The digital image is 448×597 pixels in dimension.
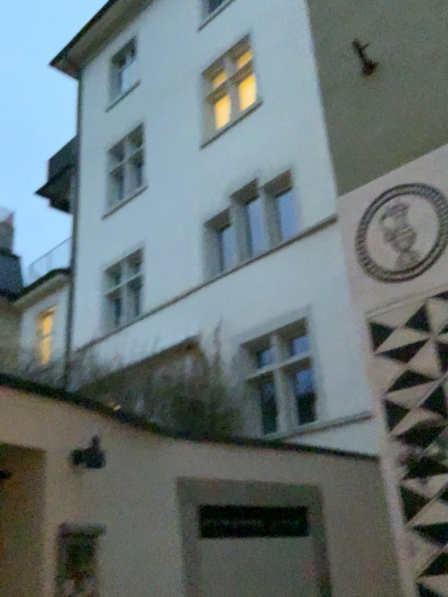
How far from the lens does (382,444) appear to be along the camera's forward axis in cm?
393

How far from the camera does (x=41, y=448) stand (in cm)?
416

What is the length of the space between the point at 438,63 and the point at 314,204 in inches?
51.9

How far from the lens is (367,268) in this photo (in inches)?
173

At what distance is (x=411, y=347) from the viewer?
3.98 m

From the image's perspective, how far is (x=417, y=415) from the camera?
3830mm

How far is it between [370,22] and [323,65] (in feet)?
1.53

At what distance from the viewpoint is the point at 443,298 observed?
12.8 feet

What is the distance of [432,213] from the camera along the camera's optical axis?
4.10 meters

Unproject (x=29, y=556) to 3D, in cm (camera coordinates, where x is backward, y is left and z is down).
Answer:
(-409, 124, 165)

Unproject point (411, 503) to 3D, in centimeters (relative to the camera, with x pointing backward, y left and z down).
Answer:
(-373, -112, 122)

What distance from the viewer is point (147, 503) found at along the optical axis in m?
4.99

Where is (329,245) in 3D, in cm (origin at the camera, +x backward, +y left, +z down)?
(-487, -82, -41)

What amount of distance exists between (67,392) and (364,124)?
2936 millimetres

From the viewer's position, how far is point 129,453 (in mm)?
4943

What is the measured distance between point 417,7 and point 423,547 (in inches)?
146

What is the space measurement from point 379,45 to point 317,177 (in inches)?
42.3
